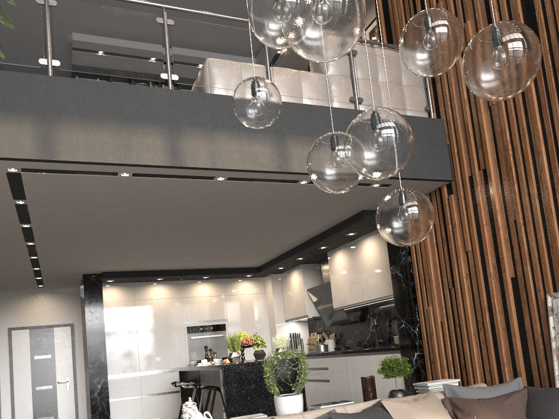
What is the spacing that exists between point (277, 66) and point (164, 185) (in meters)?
1.39

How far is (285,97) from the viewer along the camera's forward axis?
4.56 m

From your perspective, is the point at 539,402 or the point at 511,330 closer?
the point at 539,402

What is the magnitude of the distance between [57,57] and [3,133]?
2.37ft

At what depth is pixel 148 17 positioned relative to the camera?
4.25m

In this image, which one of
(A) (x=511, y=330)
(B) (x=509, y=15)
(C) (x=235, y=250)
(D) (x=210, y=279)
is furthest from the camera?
(D) (x=210, y=279)

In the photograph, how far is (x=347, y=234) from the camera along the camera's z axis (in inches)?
248

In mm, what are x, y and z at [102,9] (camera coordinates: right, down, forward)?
(-1305, -1451, 4116)

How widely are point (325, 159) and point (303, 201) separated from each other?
3.09 m

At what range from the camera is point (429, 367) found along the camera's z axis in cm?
507

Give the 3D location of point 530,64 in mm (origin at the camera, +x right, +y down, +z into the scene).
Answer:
(765, -437, 1648)

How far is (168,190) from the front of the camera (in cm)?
439

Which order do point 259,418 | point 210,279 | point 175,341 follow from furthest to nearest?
point 210,279 > point 175,341 > point 259,418

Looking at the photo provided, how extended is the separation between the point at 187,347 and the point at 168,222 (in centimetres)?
350

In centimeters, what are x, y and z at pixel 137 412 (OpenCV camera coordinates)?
(-217, 307, 757)

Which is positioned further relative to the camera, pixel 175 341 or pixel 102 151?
pixel 175 341

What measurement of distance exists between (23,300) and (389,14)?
272 inches

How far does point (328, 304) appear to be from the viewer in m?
7.52

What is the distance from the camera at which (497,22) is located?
1.70 m

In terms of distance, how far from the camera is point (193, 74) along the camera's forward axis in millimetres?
4256

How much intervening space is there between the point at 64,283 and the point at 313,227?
14.6ft

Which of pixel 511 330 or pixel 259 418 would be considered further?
pixel 511 330

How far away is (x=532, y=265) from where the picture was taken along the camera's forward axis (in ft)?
13.3
